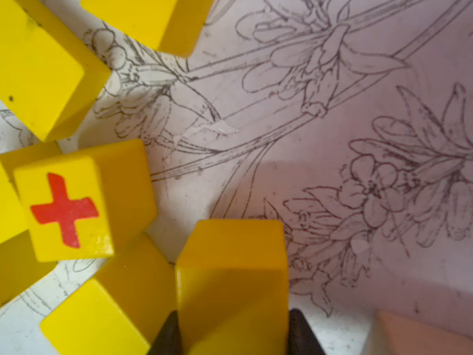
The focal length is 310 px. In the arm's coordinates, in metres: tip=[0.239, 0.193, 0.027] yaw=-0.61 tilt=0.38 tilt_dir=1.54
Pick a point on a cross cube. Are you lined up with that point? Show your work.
Cross cube: pixel (67, 212)
Going straight down, the gripper lands at: (235, 329)
Gap right in the image ≈ -0.048 m
Gap up in the image ≈ 0.034 m
Image right, in the arm's axes = (cos(yaw), sin(yaw)) = (cos(-0.61), sin(-0.61)) = (0.820, -0.573)
Image up, in the arm's axes = (-sin(yaw), cos(yaw)) = (0.573, 0.820)
Move = gap right × image right + gap up × image up = -0.048 × (0.820, -0.573) + 0.034 × (0.573, 0.820) = (-0.020, 0.055) m
Target = tip + move = (0.239, 0.193) + (-0.020, 0.055) = (0.219, 0.248) m
Distance to move = √((-0.020)² + 0.055²) = 0.059 m
Lined up (within 0.02 m)? 0.059 ≥ 0.02, so no
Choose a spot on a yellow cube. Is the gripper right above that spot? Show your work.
Yellow cube: pixel (230, 265)
Going straight down, the gripper lands at: (235, 329)
Gap right in the image ≈ 0.000 m
Gap up in the image ≈ 0.024 m
Image right, in the arm's axes = (cos(yaw), sin(yaw)) = (cos(-0.61), sin(-0.61)) = (0.820, -0.573)
Image up, in the arm's axes = (-sin(yaw), cos(yaw)) = (0.573, 0.820)
Move = gap right × image right + gap up × image up = 0.000 × (0.820, -0.573) + 0.024 × (0.573, 0.820) = (0.014, 0.020) m
Target = tip + move = (0.239, 0.193) + (0.014, 0.020) = (0.253, 0.213) m
Distance to move = √(0.014² + 0.020²) = 0.024 m
Lined up (within 0.02 m)? 0.024 ≥ 0.02, so no
